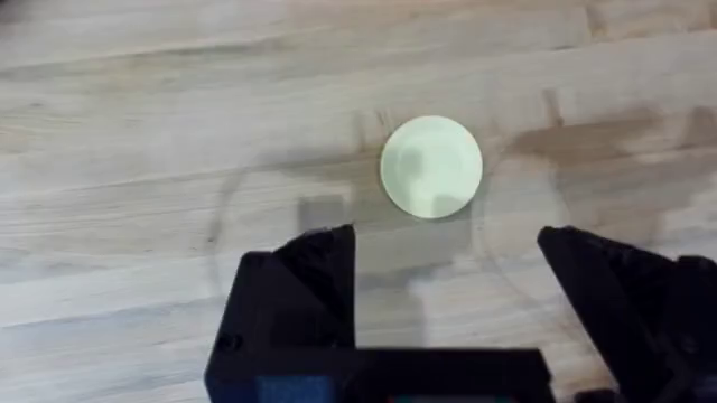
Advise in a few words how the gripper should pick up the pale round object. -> Grip it gently by opposite edges.
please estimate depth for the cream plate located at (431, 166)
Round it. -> about 0.46 meters
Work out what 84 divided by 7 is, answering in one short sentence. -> 84 divided by 7 is 12.
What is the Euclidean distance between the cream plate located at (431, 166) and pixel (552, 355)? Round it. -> about 0.27 meters
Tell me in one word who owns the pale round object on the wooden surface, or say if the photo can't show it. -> Unknown
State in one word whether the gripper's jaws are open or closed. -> Open
